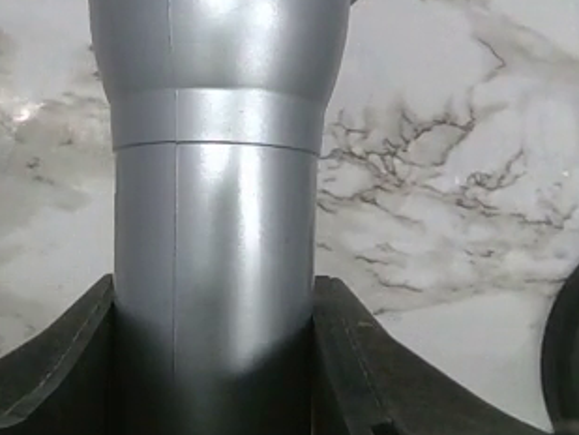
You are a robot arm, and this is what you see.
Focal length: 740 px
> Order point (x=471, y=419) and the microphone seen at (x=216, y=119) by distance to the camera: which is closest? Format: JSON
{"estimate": "point (x=471, y=419)"}
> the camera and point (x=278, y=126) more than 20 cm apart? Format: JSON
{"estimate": false}
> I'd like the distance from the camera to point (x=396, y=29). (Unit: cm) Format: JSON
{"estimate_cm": 28.3}
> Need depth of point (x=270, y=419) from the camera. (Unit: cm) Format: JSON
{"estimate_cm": 11.3}
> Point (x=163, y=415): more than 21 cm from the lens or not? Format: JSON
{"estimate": false}
